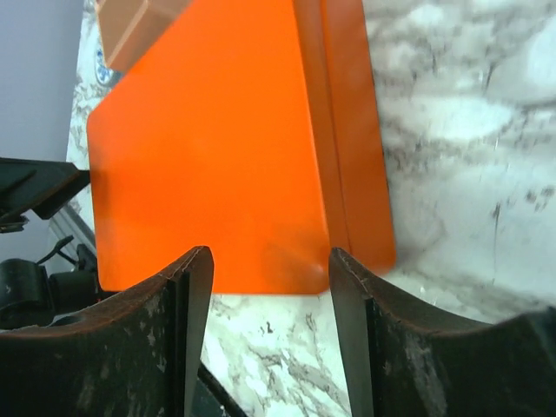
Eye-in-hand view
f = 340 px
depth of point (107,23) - 31.3 cm.
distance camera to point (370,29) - 22.6 cm.
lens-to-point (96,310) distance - 8.1 cm.
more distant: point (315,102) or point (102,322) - Point (315,102).
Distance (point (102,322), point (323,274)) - 11.3 cm.
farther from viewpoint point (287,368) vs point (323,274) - Point (287,368).
